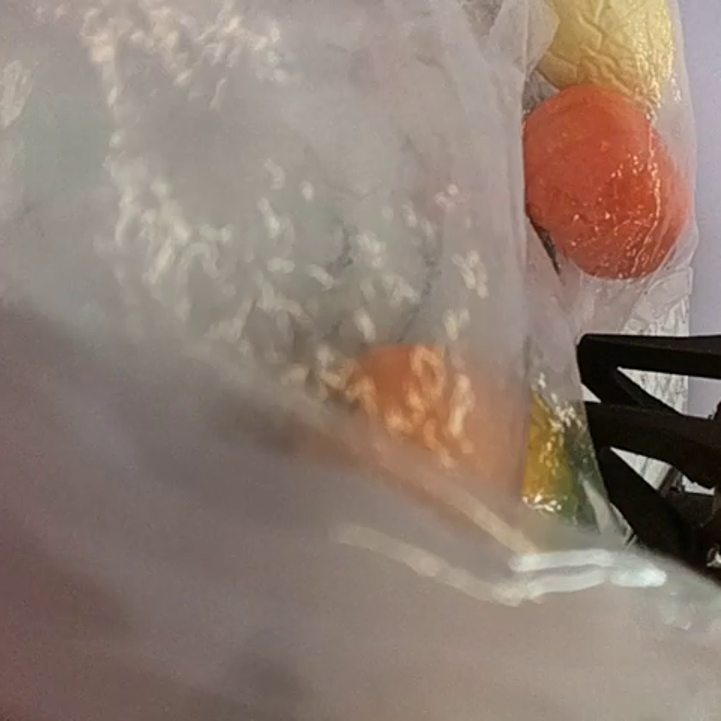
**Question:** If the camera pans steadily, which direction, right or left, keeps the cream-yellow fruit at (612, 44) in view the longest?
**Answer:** right

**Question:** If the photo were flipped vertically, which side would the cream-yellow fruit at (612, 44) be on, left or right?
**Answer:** right

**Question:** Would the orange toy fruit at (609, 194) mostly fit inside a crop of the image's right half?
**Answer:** yes

